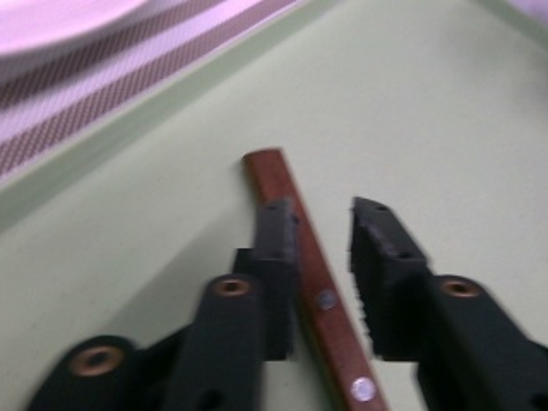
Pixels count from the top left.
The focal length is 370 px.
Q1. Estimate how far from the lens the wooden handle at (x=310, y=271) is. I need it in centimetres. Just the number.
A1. 10.4

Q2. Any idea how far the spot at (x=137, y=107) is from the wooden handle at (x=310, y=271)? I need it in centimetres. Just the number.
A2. 8.7

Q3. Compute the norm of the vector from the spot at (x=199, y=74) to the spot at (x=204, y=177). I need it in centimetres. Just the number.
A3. 4.7

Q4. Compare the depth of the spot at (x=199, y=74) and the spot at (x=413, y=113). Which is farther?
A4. spot at (x=413, y=113)

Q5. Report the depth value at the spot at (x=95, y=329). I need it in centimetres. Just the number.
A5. 10.6

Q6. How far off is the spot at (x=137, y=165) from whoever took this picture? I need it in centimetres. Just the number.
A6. 13.5

